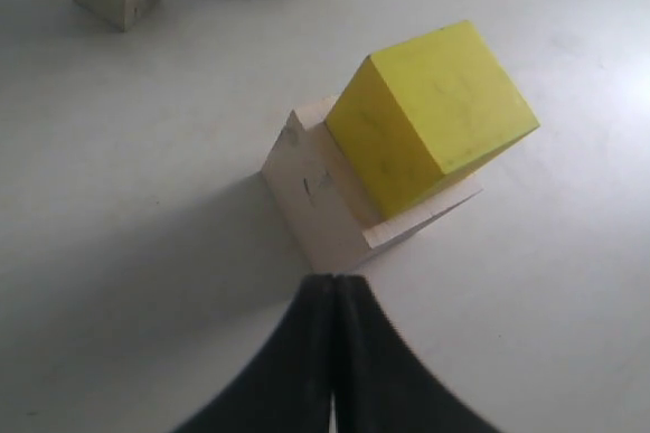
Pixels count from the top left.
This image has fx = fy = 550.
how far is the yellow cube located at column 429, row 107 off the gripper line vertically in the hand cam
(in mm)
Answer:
The vertical component of the yellow cube located at column 429, row 107's offset from the gripper axis, in the wrist image, is 15 mm up.
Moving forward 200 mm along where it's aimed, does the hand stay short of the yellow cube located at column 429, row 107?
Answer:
No
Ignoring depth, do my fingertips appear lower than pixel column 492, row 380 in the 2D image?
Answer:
No.
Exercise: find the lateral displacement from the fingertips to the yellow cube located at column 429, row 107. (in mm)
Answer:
Seen from the wrist camera, the yellow cube located at column 429, row 107 is offset from the fingertips by 38 mm right.
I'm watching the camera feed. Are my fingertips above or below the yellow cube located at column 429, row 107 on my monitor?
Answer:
In the photo, the fingertips are below the yellow cube located at column 429, row 107.
